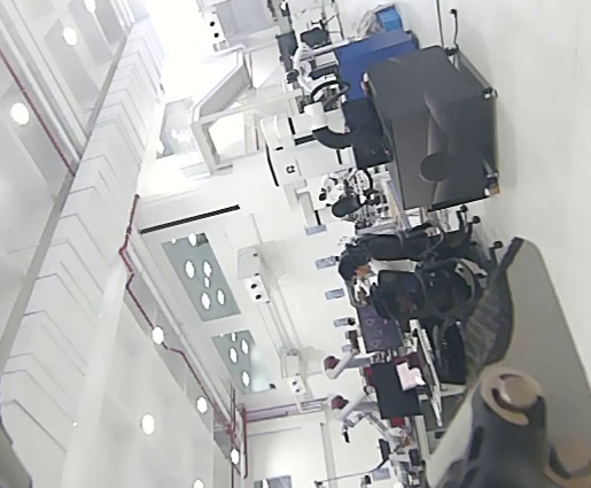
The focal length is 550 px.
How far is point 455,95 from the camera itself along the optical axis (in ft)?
10.398

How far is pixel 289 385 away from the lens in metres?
7.910

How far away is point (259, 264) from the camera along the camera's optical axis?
729.8 cm

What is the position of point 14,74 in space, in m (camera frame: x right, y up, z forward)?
(-3.042, 1.844, 5.534)

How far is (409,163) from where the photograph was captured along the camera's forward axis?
11.316ft

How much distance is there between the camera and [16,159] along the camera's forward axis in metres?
5.593

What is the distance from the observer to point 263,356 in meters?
7.852

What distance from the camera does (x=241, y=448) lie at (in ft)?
26.106

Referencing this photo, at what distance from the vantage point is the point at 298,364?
787.0 cm

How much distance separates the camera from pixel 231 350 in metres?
7.798
